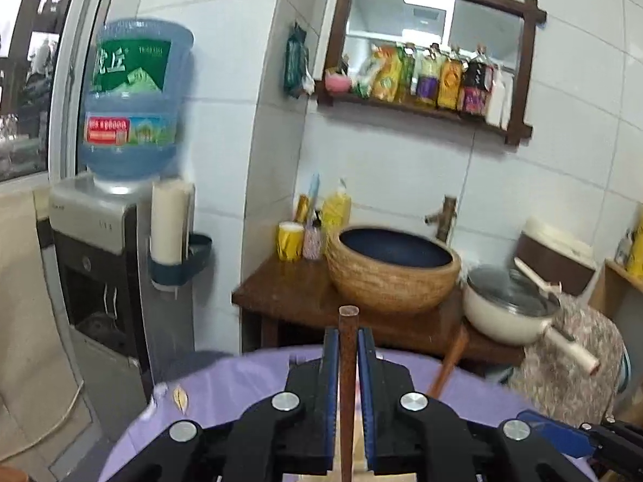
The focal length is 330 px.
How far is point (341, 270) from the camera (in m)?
0.855
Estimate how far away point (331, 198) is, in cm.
113.0
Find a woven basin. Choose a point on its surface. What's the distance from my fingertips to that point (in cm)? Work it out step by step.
Where the fingertips would meet: at (345, 337), depth ≈ 13.1 cm
Woven basin: at (387, 270), depth ≈ 78.2 cm
Forward = object depth - fingertip depth = 78.2 - 13.1 = 65.1 cm
Right of the fingertips ≈ 9.7 cm
Down from the fingertips ≈ 1.1 cm
Total distance = √(forward² + right² + down²) = √(65.1² + 9.7² + 1.1²) = 65.8 cm
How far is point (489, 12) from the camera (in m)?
0.886
